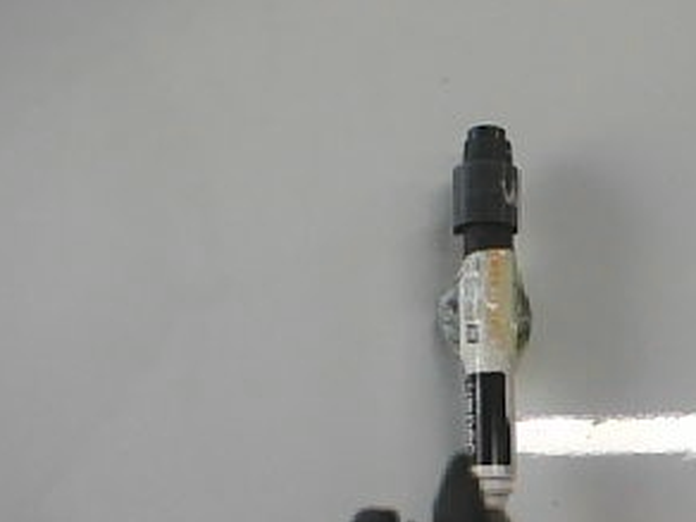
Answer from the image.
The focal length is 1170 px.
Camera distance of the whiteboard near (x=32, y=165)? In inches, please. 15.7 in.
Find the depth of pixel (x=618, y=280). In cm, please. Depth: 37.9 cm.
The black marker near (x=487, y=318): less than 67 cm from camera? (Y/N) Y
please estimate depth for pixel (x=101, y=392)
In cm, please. Roughly 38.0 cm.
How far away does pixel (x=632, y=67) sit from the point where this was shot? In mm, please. Roughly 395 mm.
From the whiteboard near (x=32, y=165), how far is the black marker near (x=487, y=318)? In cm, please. They're about 16.1 cm apart.
